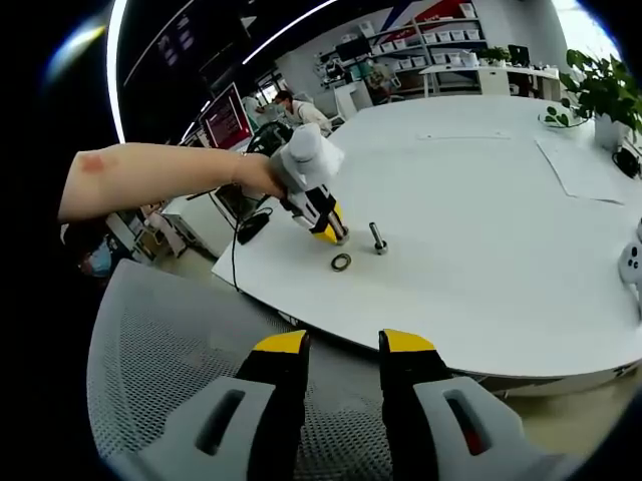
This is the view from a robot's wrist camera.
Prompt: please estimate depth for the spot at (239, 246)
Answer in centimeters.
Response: approx. 55.8 cm

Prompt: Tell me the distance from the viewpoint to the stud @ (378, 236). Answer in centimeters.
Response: approx. 31.2 cm

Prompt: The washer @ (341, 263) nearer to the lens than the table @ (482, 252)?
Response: no

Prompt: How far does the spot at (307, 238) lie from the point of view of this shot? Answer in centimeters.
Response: approx. 44.3 cm

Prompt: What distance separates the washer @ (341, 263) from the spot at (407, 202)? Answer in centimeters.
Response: approx. 17.3 cm

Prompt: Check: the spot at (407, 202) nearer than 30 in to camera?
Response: yes

